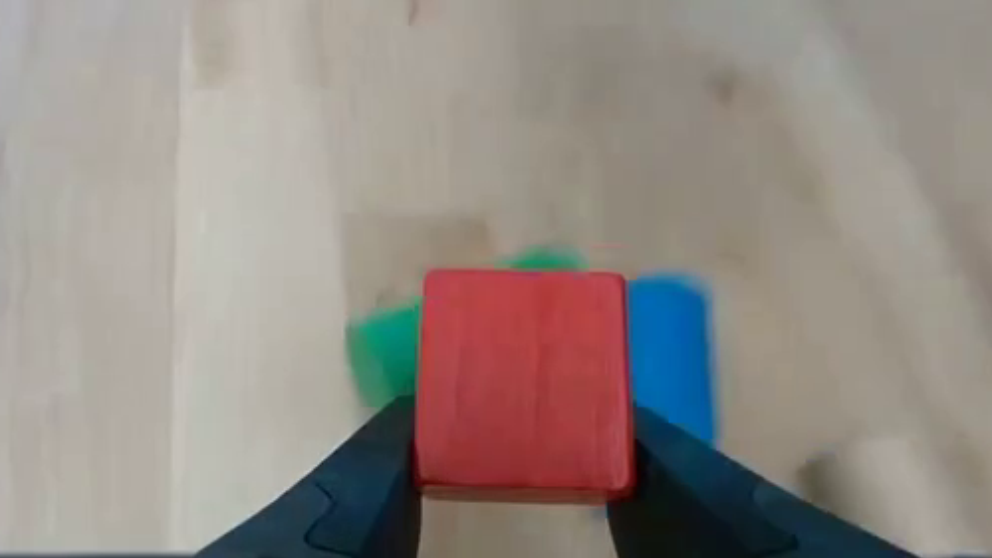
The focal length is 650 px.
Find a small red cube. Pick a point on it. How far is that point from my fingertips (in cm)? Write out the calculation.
Where the fingertips would meet: pixel (511, 438), depth: about 11.0 cm
Small red cube: pixel (522, 388), depth: about 8.7 cm
Forward = object depth - fingertip depth = 8.7 - 11.0 = -2.3 cm
Right of the fingertips: about -0.1 cm
Down from the fingertips: about -1.1 cm
Distance = sqrt(forward^2 + right^2 + down^2) = sqrt((-2.3)^2 + (-0.1)^2 + (-1.1)^2) = 2.6 cm
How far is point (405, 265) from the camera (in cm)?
19.5
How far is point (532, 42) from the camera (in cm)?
25.5
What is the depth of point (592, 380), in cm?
8.7
